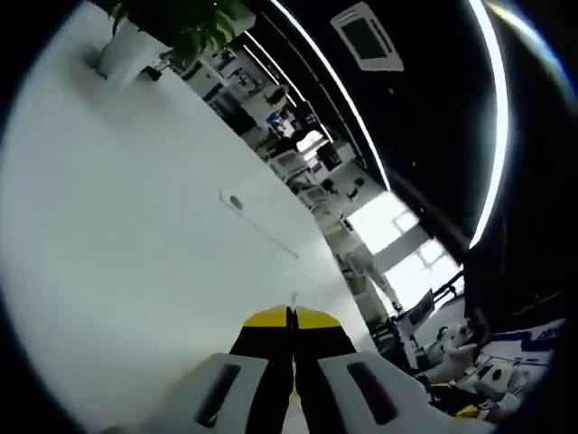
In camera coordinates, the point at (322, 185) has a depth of 3252 mm.
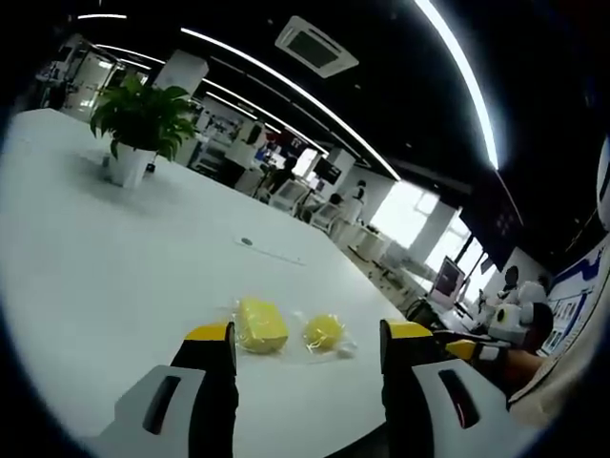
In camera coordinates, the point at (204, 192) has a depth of 790 mm.
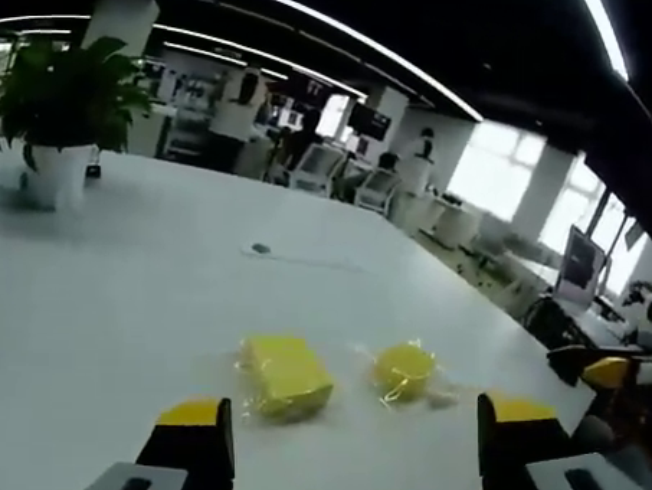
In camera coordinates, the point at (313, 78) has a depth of 3295 mm.
